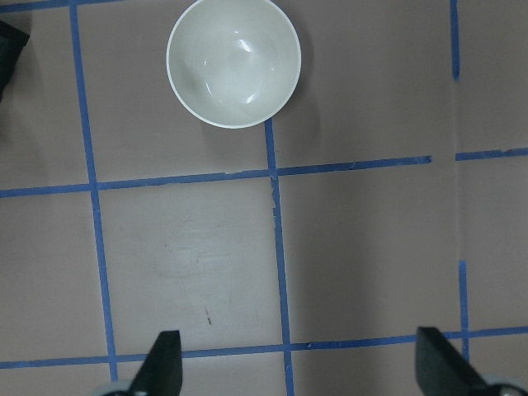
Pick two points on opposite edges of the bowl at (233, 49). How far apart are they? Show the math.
Real size ~ 15.2 cm
Opposite edges: (167, 64), (300, 64)
Size in pixels = 300 - 167 = 133 px
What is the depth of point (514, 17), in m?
0.480
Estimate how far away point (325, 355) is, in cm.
52.4
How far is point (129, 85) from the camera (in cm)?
49.9
